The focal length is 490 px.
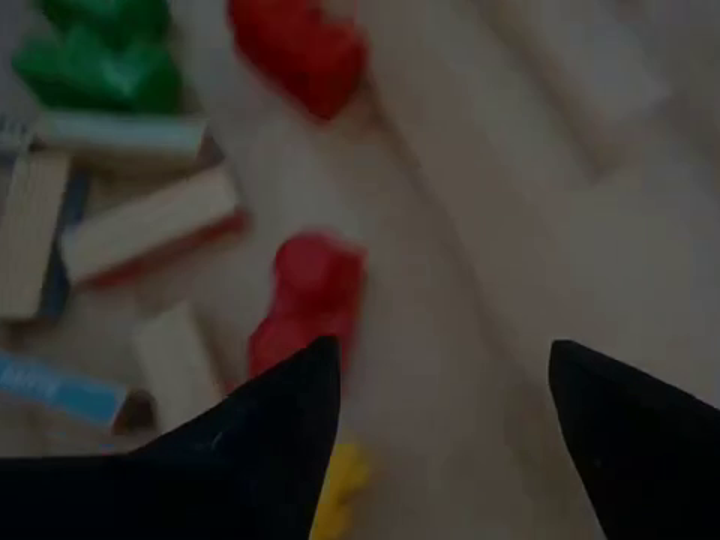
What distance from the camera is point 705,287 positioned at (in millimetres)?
197

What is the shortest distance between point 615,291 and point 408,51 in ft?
0.52

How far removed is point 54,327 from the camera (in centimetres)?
22.3

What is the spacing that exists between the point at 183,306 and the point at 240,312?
0.02m

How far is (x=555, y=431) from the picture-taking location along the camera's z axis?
18.6 centimetres

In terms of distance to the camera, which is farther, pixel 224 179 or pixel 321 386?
pixel 224 179

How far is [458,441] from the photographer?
189 millimetres

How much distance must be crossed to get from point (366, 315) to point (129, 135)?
13.1 centimetres

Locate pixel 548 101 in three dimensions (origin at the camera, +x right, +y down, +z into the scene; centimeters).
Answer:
(9.4, -8.4, 23.4)

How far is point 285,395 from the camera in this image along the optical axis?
0.248 feet

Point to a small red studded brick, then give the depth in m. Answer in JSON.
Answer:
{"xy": [305, 302], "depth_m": 0.187}

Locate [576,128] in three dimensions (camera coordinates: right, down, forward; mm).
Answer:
(106, -69, 228)

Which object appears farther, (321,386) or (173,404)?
(173,404)

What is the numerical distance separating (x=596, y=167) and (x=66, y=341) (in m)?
0.25

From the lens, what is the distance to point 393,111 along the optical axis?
240mm

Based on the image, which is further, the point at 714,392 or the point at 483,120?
the point at 483,120

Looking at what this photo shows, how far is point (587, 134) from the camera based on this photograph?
0.23 metres

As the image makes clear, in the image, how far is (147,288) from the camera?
0.22 meters
